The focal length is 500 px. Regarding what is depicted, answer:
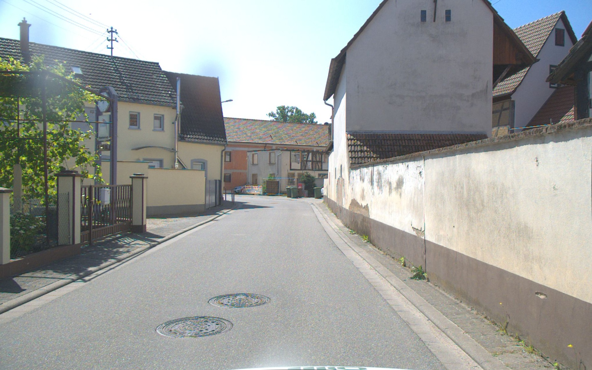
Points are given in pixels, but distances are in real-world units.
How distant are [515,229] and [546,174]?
774mm

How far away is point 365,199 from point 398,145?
3.85m

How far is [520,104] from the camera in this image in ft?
92.0

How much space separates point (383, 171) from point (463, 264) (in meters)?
4.97

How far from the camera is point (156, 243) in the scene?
1315 centimetres

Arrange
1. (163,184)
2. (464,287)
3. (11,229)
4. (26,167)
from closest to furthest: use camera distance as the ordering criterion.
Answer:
(464,287), (11,229), (26,167), (163,184)

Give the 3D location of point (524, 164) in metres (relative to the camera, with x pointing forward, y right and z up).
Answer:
(4.73, 2.12, 0.16)

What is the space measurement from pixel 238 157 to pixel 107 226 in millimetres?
57449

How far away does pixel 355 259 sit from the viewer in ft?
33.6

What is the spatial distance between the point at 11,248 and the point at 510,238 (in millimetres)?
7501

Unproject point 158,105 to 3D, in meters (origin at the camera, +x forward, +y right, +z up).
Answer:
(29.80, -8.51, 4.38)

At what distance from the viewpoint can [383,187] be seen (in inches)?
438

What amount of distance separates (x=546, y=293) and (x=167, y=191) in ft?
69.7

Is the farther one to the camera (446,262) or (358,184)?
(358,184)

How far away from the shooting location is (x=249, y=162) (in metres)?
66.2

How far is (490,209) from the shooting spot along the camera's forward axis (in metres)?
5.48

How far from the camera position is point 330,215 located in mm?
22761

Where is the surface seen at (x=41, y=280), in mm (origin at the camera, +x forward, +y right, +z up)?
(8085, -4215, -1522)

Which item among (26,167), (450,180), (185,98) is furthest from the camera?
(185,98)

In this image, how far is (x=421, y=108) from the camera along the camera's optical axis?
17268 mm

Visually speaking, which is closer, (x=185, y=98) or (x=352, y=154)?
(x=352, y=154)

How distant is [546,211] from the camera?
4.32m
